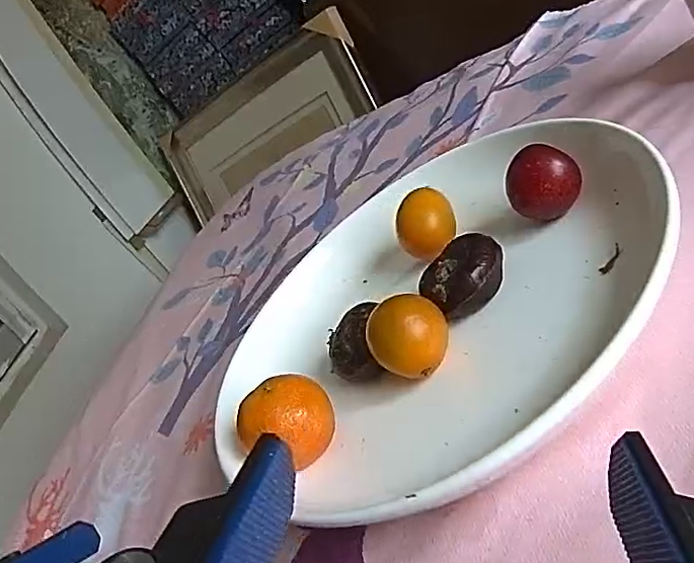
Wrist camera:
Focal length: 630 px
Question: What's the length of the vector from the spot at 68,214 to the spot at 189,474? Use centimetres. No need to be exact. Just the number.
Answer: 129

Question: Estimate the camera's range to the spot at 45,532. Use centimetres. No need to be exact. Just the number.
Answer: 46

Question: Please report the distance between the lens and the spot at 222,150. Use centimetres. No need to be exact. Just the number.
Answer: 154

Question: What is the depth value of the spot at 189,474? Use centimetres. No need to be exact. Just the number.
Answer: 38

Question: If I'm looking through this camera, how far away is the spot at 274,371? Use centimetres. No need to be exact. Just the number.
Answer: 36

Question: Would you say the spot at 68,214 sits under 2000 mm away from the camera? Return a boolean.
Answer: true

